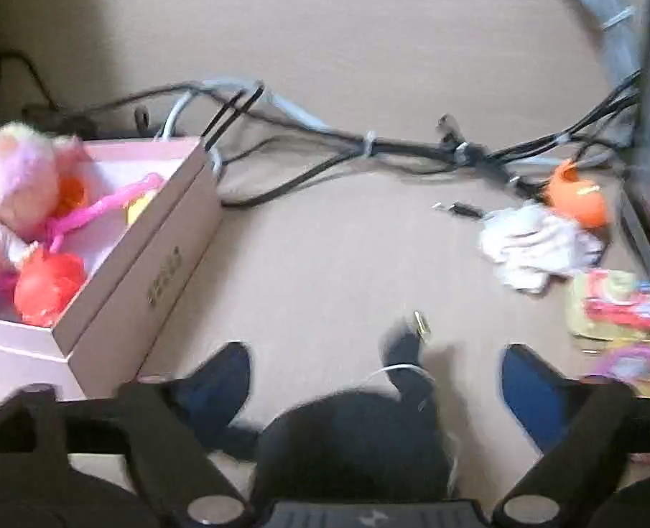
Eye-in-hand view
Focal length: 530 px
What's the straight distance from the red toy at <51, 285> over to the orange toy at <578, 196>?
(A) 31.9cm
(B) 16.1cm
A
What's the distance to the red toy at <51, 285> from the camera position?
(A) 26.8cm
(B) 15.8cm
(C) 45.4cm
A
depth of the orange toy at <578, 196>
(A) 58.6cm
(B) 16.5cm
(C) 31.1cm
C
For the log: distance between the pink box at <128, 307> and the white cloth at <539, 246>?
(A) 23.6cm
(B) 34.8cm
A
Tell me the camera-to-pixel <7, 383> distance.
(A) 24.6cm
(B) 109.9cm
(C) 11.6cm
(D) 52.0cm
A
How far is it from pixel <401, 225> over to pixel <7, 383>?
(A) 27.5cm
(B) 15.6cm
A
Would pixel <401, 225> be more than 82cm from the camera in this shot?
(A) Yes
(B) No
B
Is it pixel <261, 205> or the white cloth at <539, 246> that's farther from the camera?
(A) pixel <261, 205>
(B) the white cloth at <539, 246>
A
